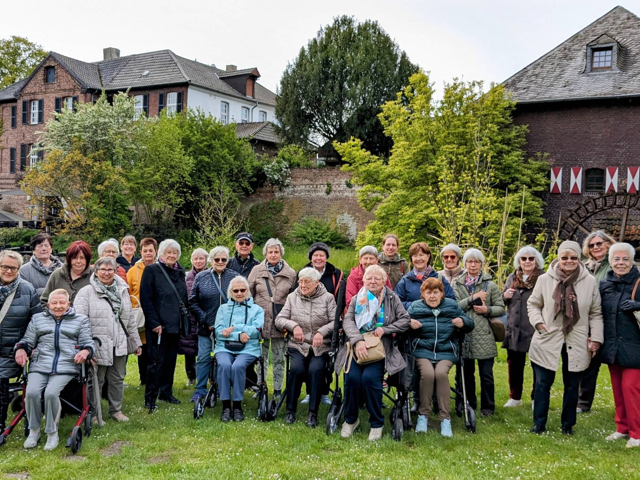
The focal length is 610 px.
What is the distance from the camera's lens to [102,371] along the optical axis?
607cm

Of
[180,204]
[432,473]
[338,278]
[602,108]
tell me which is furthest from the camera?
[180,204]

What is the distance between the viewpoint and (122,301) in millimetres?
6132

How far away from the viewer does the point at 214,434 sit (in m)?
5.72

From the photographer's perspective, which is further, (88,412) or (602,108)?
(602,108)

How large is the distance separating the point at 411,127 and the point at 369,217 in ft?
25.8

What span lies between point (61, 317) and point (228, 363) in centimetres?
172

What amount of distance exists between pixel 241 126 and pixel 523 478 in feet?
116

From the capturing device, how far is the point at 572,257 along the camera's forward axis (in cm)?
563

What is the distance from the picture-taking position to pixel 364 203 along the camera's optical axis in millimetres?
22355

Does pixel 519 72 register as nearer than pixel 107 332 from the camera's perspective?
No

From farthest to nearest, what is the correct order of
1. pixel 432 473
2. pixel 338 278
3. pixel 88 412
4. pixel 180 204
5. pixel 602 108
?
pixel 180 204, pixel 602 108, pixel 338 278, pixel 88 412, pixel 432 473

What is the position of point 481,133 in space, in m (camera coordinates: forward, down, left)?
(20.91, -3.65, -5.52)

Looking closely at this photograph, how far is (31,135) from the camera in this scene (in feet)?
126

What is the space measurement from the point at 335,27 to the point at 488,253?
22.9m

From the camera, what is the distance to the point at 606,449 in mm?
5339

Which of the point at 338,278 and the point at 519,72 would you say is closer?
the point at 338,278

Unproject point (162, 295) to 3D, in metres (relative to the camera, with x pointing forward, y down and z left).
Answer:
(6.69, 0.61, 1.75)

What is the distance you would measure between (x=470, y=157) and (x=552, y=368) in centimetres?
1603

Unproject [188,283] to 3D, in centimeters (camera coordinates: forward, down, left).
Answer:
(755, 54, 164)

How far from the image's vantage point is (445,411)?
5.78 meters

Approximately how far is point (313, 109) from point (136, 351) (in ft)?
90.7

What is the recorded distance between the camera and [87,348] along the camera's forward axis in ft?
18.3
